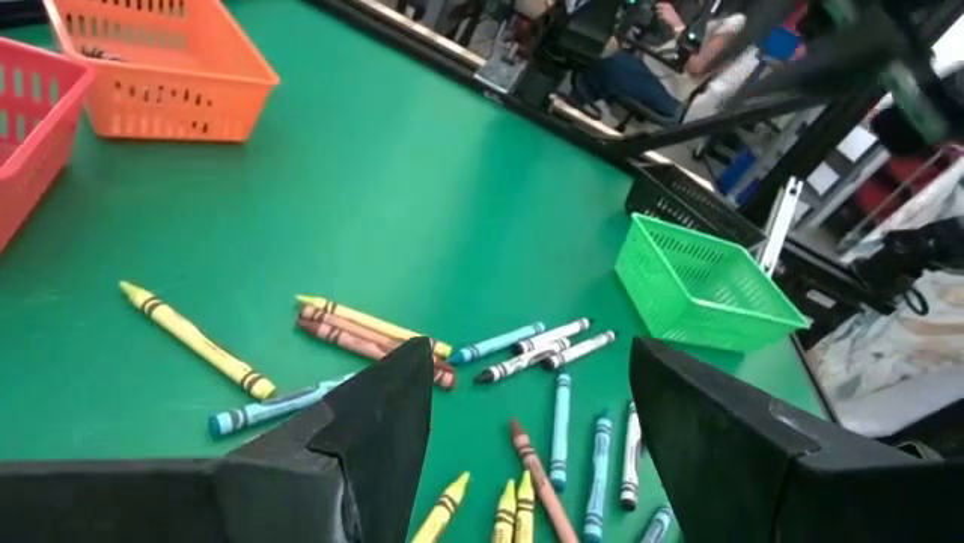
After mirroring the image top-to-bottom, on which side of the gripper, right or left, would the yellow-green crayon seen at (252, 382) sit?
left
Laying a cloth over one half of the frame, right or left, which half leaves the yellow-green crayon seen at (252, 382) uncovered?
right
